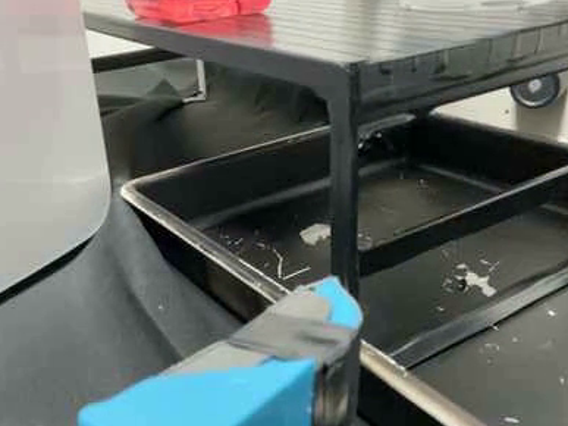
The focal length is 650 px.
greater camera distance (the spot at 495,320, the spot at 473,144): The spot at 473,144
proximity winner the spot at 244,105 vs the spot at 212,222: The spot at 212,222
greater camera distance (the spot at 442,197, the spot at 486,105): The spot at 486,105
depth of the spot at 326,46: 284 millimetres
